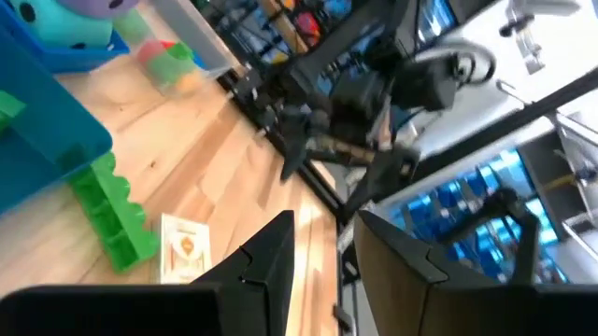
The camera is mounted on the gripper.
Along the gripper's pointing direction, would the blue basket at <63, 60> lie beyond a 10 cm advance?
Yep.
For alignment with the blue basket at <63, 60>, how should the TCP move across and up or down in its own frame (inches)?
left: 10, then up: 2
